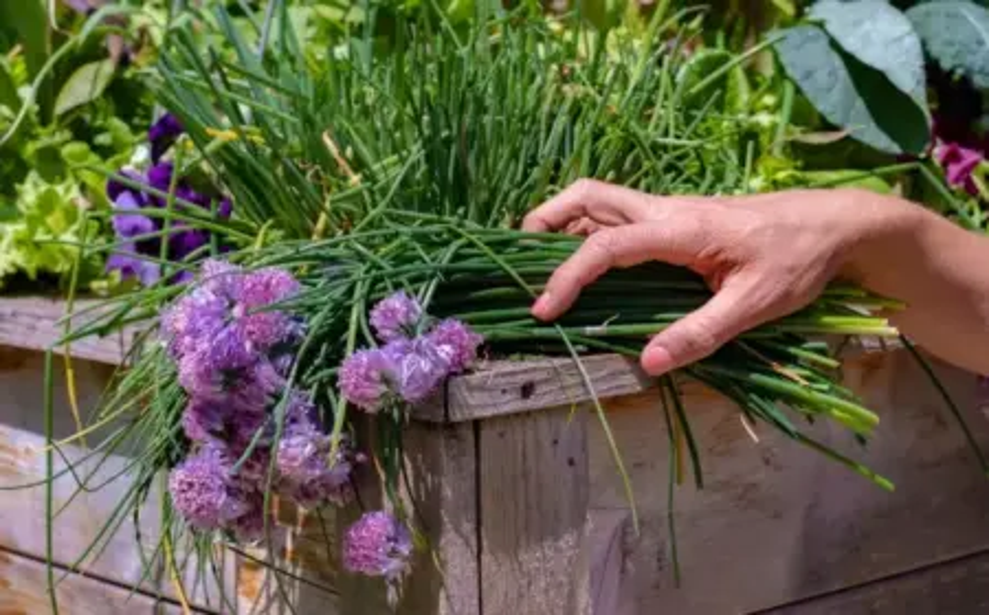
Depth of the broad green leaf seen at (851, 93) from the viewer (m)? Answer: roughly 1.086 m
